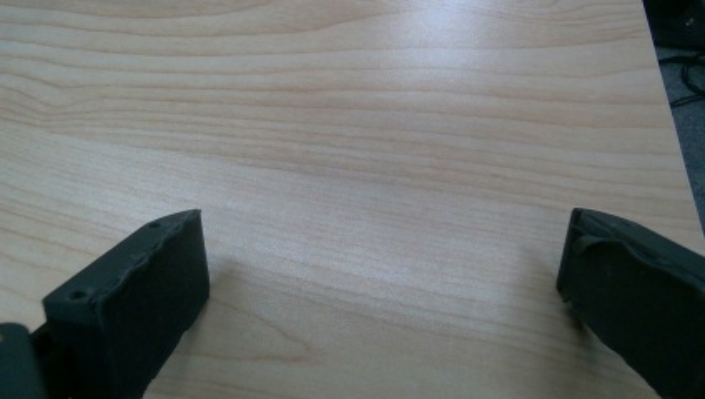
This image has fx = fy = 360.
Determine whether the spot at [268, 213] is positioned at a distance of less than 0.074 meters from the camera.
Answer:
No.
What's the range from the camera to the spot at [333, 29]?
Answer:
0.144 meters.
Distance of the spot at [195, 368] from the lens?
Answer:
0.090 meters.
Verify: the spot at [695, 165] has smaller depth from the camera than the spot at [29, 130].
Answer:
No.
